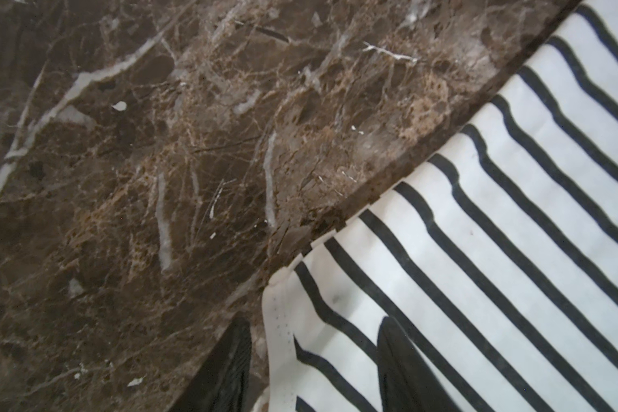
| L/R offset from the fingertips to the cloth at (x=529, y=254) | right 9 centimetres |
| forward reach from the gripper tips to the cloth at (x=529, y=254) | 3 centimetres |
